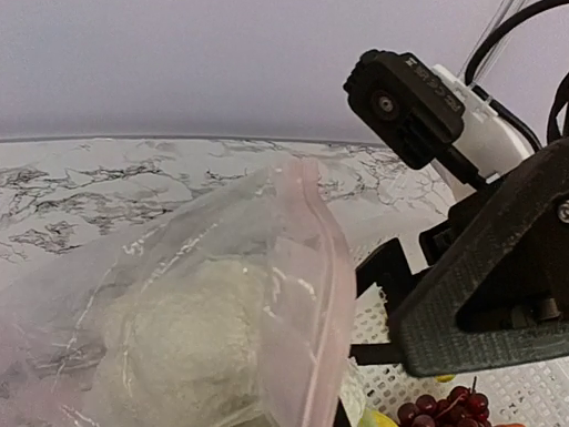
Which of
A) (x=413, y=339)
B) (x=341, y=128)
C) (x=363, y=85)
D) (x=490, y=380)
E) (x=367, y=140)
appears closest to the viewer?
(x=413, y=339)

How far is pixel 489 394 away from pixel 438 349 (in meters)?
0.369

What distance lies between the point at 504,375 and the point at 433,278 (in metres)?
0.371

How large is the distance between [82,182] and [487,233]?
42.4 centimetres

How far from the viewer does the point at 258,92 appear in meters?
0.531

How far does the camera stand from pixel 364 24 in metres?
0.502

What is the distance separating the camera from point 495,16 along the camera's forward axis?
560 mm

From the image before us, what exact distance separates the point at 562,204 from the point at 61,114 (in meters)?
0.523

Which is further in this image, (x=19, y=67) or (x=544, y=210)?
(x=19, y=67)

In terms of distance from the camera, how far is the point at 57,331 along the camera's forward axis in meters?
0.273

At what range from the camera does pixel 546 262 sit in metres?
0.088

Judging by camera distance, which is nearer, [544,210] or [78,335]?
[544,210]

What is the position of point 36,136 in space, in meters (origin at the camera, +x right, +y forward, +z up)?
(-0.336, 0.423, 0.101)

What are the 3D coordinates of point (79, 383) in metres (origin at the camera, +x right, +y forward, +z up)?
(-0.168, 0.251, -0.135)

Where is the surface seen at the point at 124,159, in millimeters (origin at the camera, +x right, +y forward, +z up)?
(-203, 444, 68)

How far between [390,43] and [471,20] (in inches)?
7.16

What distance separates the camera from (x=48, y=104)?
408 mm

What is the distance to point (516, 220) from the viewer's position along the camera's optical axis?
0.081m

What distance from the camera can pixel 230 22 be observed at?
0.434 m

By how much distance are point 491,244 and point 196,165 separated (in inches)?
17.20

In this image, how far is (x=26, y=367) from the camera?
0.792 ft

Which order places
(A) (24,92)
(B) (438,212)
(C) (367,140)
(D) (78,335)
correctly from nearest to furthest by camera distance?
(D) (78,335) < (A) (24,92) < (B) (438,212) < (C) (367,140)
